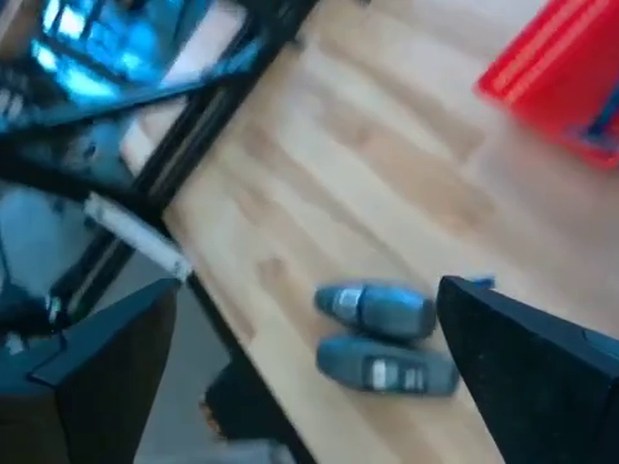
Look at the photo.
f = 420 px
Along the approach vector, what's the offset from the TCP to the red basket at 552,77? About 0.265 m
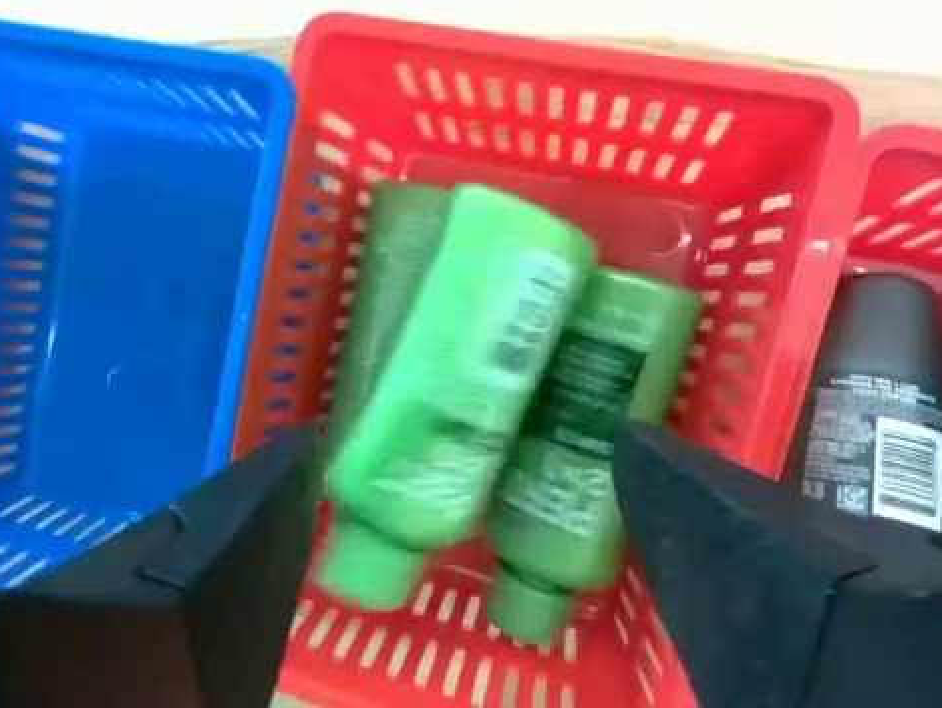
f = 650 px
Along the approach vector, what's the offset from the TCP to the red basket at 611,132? About 0.066 m
